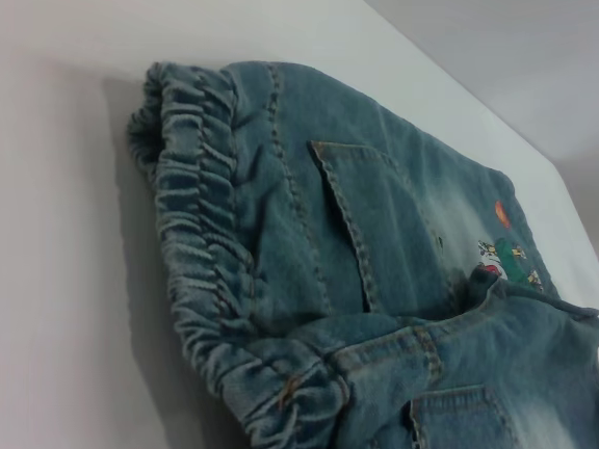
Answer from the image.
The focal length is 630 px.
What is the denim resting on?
It's resting on a plain, pale, smooth surface.
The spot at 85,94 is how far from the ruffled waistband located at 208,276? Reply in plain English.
Roughly 8.5 centimeters in a straight line.
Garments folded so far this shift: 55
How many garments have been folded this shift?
55 garments
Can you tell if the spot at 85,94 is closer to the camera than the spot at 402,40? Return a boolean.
true
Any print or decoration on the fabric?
Yes, there's a small colorful design with an orange spot and green, white and red parts.
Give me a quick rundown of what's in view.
A blue denim garment with an elastic waistband lies partly folded on a plain pale surface. It has pockets, visible stitching and a small colorful design toward the right. Nothing else is clearly visible on the surface.
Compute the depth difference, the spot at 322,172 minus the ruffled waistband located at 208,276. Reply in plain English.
by 10.8 centimeters
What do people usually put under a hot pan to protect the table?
A trivet
